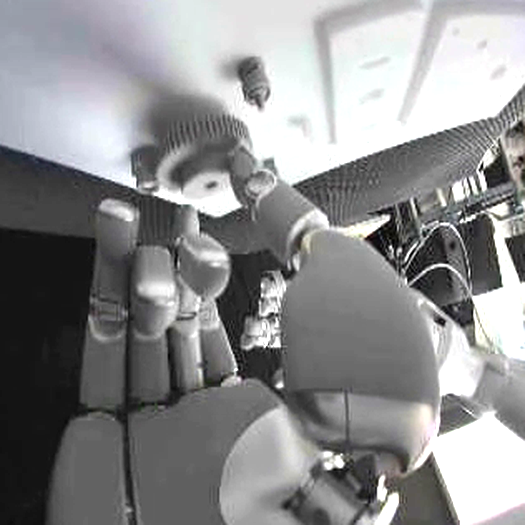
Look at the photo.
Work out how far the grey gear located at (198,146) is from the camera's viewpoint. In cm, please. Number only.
11.3

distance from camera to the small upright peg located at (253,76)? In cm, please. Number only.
8.9

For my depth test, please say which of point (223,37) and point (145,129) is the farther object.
point (145,129)

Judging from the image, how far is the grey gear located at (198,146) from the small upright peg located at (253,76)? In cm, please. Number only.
4.3

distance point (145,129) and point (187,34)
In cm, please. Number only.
5.6

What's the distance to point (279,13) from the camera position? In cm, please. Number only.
7.0

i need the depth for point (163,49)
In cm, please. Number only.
7.0

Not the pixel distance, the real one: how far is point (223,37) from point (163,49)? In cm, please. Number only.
2.6

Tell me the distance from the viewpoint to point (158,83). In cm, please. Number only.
8.5

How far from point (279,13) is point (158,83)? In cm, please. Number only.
6.1

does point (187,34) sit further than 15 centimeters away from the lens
No.

